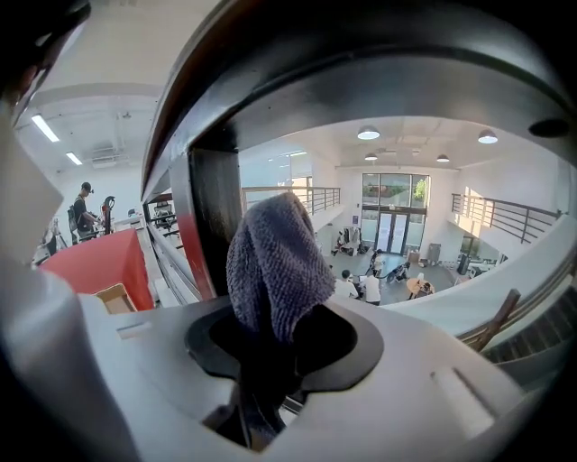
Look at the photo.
The spot at pixel [348, 220] has a depth from the camera of 6.89 m.
The additional distance from the camera to the spot at pixel [347, 161], beyond the spot at pixel [357, 279], is 2.16 m.
Seen from the camera, the spot at pixel [403, 249] lies at a depth of 5.67 m.
As for the spot at pixel [352, 162] and the spot at pixel [353, 244], the farther away is the spot at pixel [353, 244].
Taking depth into account, the spot at pixel [348, 220] and the spot at pixel [353, 244] are 1.27 m apart.
In the real scene, the spot at pixel [403, 249] and the spot at pixel [357, 279] are separated by 4.32 m, point to point.
From the lens, the spot at pixel [343, 193] is about 6.67 m away.
